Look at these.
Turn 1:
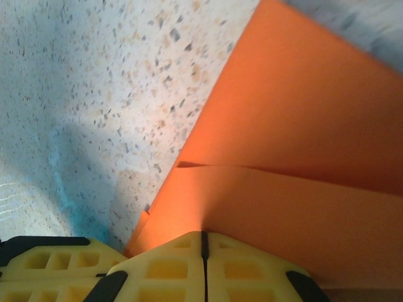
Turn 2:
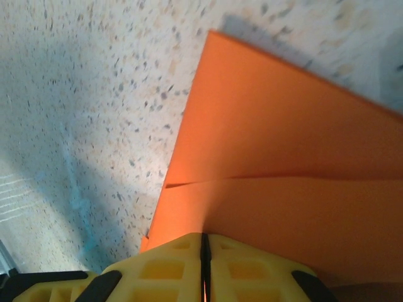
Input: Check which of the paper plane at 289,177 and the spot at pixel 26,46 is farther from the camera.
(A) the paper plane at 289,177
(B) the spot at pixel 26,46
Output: (B)
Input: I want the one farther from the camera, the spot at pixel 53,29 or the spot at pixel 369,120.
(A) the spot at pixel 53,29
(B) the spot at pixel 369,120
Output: (A)
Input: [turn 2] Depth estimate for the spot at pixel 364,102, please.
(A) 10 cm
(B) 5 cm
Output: (B)
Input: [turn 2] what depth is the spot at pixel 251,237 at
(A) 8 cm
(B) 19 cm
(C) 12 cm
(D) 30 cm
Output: (A)
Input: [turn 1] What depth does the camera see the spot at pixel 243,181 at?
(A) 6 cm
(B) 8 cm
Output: (B)
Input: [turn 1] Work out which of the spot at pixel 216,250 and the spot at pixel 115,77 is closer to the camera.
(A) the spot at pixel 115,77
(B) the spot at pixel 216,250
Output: (B)
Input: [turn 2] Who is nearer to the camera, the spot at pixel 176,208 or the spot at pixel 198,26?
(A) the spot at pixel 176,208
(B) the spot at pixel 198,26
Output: (B)
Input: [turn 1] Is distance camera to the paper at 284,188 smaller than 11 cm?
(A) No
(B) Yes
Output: (B)
